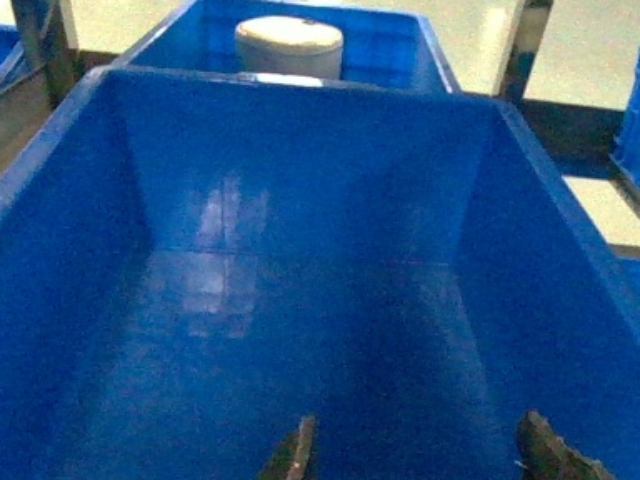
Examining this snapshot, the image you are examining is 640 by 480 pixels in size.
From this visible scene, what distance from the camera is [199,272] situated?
622mm

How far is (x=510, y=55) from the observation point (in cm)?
94.5

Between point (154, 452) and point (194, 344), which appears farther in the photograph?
point (194, 344)

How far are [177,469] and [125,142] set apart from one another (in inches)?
11.53

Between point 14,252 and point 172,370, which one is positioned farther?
point 172,370

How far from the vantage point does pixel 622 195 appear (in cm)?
98.7

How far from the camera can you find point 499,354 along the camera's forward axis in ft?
1.655

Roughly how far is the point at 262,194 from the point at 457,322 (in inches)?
8.29

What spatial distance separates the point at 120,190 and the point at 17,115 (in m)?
0.411

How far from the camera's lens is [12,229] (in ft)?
1.232

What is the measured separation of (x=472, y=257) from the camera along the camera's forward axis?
59.8 centimetres

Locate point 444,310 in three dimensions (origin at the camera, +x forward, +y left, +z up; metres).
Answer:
(0.598, -0.111, -0.064)

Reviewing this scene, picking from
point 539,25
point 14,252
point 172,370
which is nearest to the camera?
point 14,252

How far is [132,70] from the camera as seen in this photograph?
57.0 centimetres

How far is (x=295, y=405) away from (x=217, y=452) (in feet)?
0.232

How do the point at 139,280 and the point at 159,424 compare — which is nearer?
the point at 159,424

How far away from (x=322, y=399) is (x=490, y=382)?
135 millimetres

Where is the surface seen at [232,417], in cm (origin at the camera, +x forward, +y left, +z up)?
(47.5, 6.3, -12.8)

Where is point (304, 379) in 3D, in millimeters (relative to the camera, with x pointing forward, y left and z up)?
(515, 13, -108)

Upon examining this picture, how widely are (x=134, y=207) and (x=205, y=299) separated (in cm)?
10.8

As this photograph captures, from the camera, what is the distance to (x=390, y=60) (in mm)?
986

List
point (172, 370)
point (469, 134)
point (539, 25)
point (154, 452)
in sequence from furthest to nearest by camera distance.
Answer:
1. point (539, 25)
2. point (469, 134)
3. point (172, 370)
4. point (154, 452)

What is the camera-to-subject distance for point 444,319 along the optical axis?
58.8 centimetres
